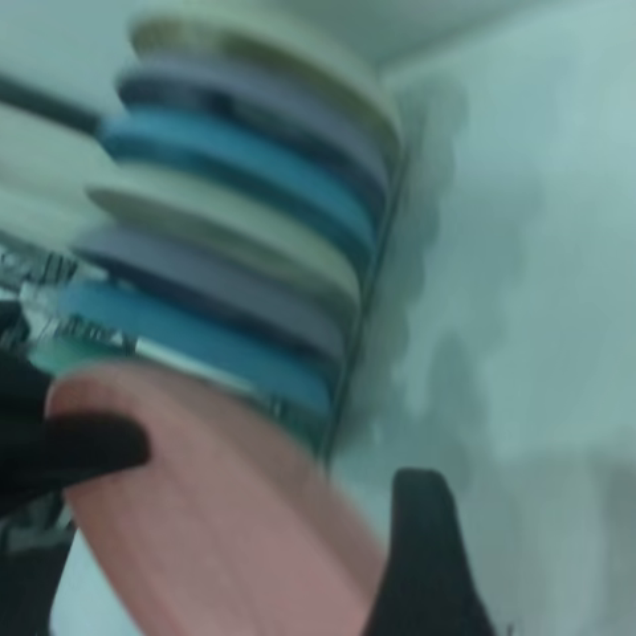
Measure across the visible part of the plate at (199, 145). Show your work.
Actual span: about 17.0 cm
Opposite edges: (120, 117), (374, 234)
Span in the image = sqrt((374 - 120)^2 + (234 - 117)^2) = 280 px
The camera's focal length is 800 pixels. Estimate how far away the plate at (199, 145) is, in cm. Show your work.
Depth = focal length * actual span / span in the image = 800 * 17.0 / 280 = 48.6 cm
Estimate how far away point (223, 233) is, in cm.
45.7
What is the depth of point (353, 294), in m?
0.504
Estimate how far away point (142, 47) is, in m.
0.502
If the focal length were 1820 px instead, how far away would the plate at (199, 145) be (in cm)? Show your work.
Depth = focal length * actual span / span in the image = 1820 * 17.0 / 280 = 110.5 cm
